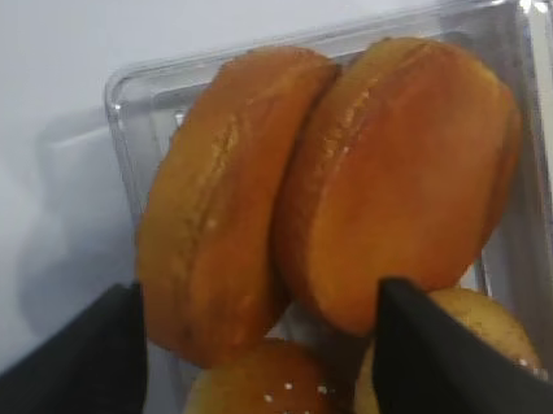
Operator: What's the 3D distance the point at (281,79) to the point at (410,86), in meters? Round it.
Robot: approx 0.04 meters
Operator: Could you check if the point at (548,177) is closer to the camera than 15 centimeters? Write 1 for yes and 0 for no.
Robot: 0
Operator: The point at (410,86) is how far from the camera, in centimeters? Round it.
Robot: I'd estimate 17 centimeters.
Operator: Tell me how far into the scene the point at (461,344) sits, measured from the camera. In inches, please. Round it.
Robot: It's about 4 inches away.
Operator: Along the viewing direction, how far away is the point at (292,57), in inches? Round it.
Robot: 7 inches from the camera.
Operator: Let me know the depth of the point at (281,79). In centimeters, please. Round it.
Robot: Around 16 centimeters.
